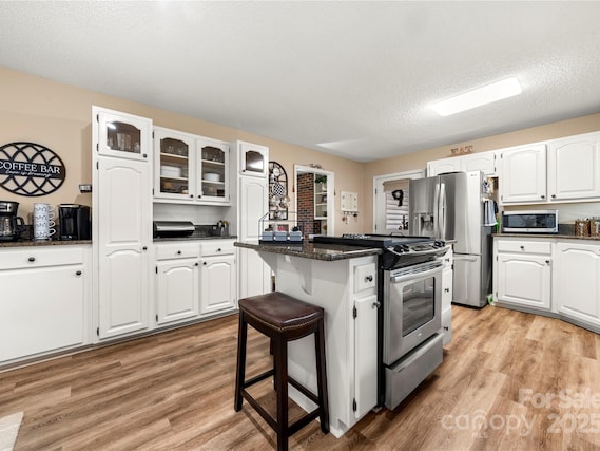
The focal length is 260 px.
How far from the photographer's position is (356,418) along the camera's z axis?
4.77 feet

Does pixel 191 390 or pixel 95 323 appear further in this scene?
pixel 95 323

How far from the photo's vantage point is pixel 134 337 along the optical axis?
8.31ft

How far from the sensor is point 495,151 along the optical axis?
12.6ft

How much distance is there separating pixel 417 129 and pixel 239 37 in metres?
2.86

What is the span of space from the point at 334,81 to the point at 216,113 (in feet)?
4.99

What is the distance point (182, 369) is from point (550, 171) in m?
4.62

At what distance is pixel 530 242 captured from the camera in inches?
133

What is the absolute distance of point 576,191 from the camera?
326cm

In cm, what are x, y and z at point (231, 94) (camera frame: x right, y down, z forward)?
(-73, -138, 275)

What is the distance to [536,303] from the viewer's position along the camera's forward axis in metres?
3.32

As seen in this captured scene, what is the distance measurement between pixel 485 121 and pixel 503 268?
1.93 metres

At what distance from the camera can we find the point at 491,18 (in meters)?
1.76

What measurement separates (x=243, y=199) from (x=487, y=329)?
3129mm

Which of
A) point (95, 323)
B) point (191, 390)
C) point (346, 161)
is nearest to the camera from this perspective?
point (191, 390)

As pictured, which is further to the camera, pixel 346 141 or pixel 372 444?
pixel 346 141

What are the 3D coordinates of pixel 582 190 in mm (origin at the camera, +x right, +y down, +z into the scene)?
(3283, -406, 3213)

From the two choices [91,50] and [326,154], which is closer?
[91,50]

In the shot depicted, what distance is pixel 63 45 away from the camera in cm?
193

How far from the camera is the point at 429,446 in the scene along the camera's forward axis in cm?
136

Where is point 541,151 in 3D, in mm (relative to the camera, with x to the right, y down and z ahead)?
(3030, -931, 3451)

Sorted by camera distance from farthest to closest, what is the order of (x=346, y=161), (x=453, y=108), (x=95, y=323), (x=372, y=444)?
(x=346, y=161) > (x=453, y=108) > (x=95, y=323) > (x=372, y=444)

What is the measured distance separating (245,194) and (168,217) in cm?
98
